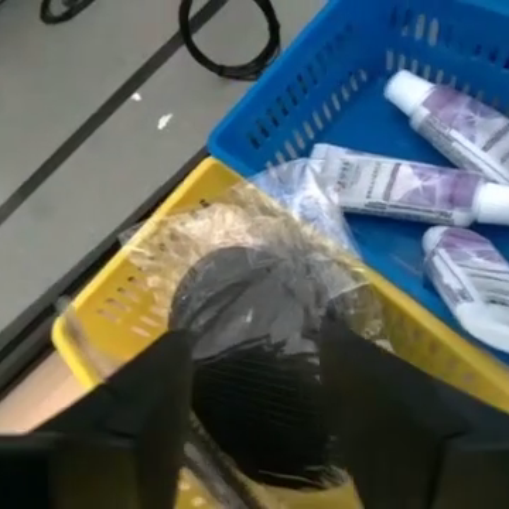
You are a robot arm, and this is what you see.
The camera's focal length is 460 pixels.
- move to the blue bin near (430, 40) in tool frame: right 87 millimeters / up 78 millimeters / forward 127 millimeters
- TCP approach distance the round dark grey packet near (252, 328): 15 millimeters
